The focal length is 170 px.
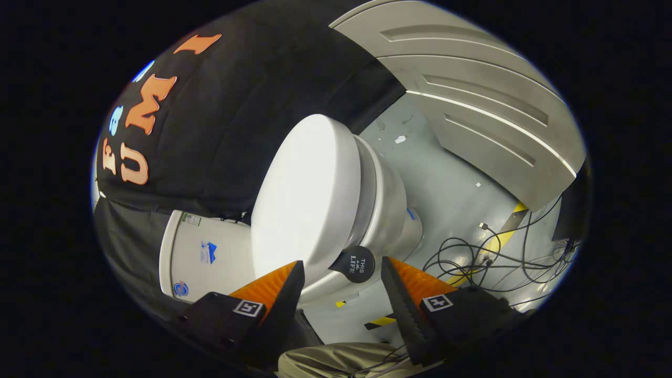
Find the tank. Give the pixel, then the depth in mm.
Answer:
(202,252), 331 mm

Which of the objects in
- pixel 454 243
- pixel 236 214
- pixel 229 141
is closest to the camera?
pixel 454 243

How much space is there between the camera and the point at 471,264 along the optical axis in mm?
346

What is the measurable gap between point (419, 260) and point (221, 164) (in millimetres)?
1108

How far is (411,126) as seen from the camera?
0.65 metres

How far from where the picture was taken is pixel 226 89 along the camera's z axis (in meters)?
0.51

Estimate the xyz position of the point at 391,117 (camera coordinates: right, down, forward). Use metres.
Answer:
(0.253, -0.450, 0.749)

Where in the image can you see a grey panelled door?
[487,100]

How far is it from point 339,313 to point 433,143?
2.950 feet

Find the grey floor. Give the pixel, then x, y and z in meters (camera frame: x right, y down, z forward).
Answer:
(447, 183), at (0.352, -0.048, 0.494)

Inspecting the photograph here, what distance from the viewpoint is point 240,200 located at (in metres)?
1.11

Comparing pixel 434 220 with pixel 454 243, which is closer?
pixel 454 243

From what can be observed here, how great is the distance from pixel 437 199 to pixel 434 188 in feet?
0.15

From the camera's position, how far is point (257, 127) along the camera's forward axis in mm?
756

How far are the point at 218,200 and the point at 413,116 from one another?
1344mm

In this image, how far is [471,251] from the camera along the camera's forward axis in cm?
36.6

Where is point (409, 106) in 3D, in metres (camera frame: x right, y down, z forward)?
(0.334, -0.501, 0.690)

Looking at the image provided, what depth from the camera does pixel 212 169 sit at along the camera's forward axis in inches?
32.03

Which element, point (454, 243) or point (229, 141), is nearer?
point (454, 243)

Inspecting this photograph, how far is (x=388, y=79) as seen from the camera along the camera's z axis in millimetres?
755
